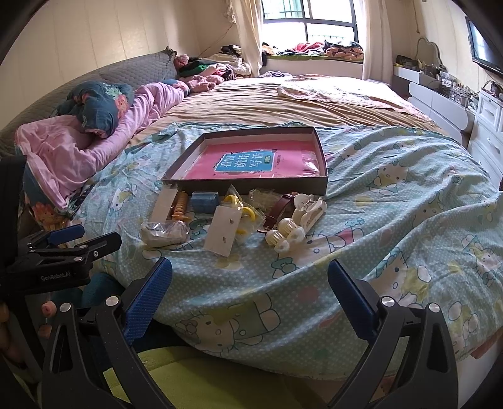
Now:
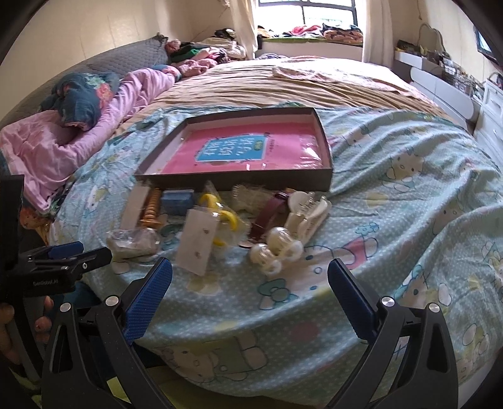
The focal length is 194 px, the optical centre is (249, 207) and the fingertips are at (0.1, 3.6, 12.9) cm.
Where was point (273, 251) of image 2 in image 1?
[283, 234]
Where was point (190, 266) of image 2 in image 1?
[217, 249]
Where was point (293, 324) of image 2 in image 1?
[299, 288]
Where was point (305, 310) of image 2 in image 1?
[308, 278]
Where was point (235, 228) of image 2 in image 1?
[254, 219]
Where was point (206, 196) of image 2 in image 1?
[230, 197]
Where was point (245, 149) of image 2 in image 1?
[257, 162]
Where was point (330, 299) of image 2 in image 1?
[326, 270]
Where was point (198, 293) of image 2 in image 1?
[223, 269]
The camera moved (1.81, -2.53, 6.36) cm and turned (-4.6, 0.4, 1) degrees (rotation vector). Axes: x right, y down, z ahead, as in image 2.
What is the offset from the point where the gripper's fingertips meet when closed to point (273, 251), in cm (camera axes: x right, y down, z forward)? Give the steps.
Match in image 1: (283, 234)
Lens distortion: small
Without the rotation = (283, 234) rotated by (4.6, -0.4, -1) degrees = (282, 218)
Shift in y = 218 − 251 = -33 px
Pixels from centre = 218 − 207 = 11 px
Depth = (focal length × move down − pixels from centre × move ahead) / shift = (194 × (-2.53) − 11 × 6.36) / (-33) = (-490.82 − 69.96) / (-33) = -560.78 / (-33) = 17.0 cm
Right of the camera = (x − centre x) × depth / focal length = (273 − 249) × 17.0 / 194 = 2.1 cm
Down from the camera = (y − centre y) × depth / focal length = (251 − 207) × 17.0 / 194 = 3.9 cm
Offset = (right, down, depth) − fingertips = (2.1, 3.9, 17.0) − (0.1, 3.6, 12.9) = (2.0, 0.3, 4.1) cm
Would the fingertips close on that exact spot? no
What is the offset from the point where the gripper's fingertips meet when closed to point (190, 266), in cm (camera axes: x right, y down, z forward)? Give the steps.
Match in image 1: (217, 249)
Lens distortion: too large to triangulate
Estimated depth ≈ 18.6 cm
Right of the camera ≈ -6.1 cm
Down from the camera ≈ 6.1 cm
Offset = (right, down, depth) − fingertips = (-6.1, 6.1, 18.6) − (0.1, 3.6, 12.9) = (-6.2, 2.5, 5.7) cm
Would the fingertips close on that exact spot? no
